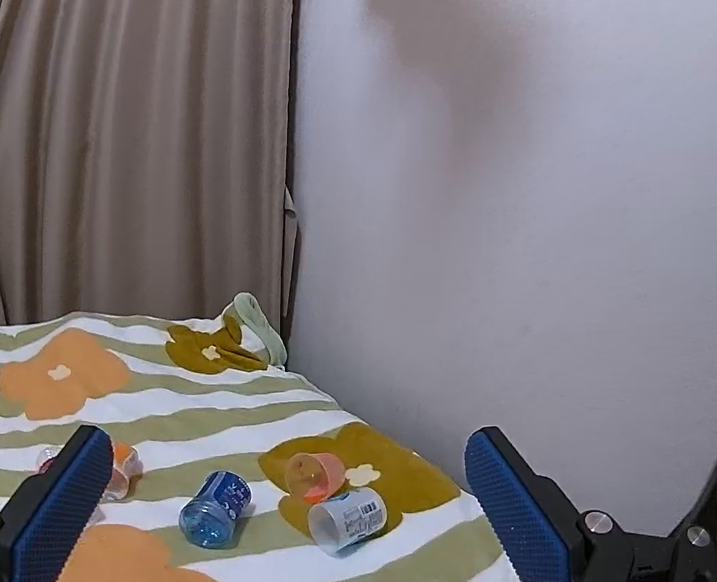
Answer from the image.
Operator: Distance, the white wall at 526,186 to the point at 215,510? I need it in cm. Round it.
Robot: Approx. 66 centimeters
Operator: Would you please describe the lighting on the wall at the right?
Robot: The lighting is soft and rather dim, with a blurry shadow on the upper part of the wall.
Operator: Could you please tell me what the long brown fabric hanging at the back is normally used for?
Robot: It is a curtain, normally used to block light and give privacy.
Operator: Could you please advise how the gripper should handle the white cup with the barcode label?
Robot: Grip it gently around its sides, as squeezing too hard could crush its thin wall.
